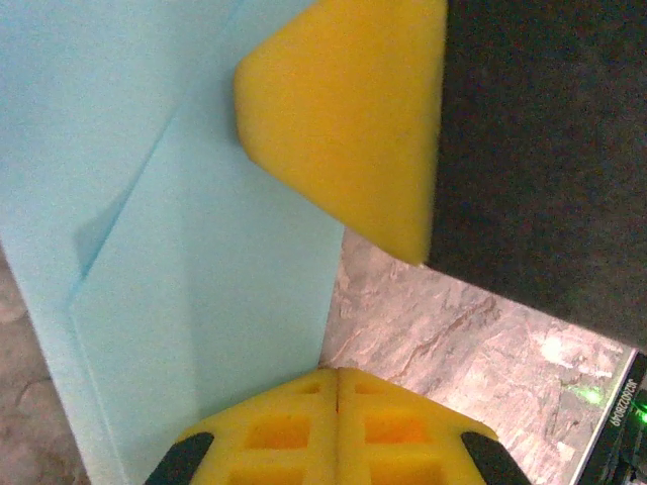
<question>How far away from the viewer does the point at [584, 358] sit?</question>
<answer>0.23 metres or so.</answer>
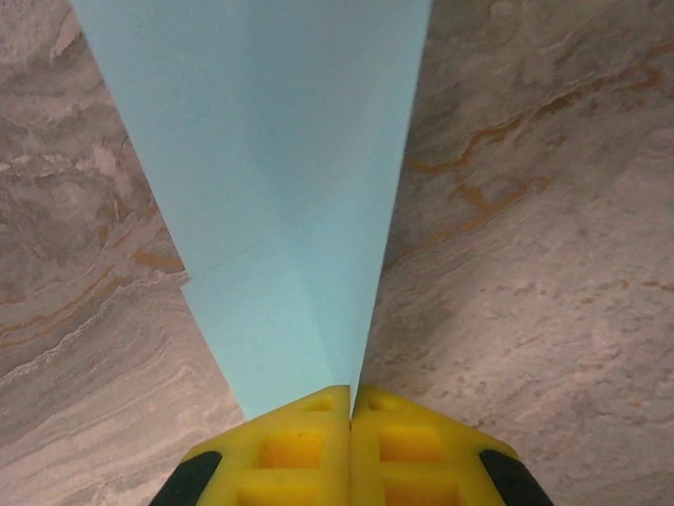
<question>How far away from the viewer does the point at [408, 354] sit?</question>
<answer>0.10 metres or so.</answer>
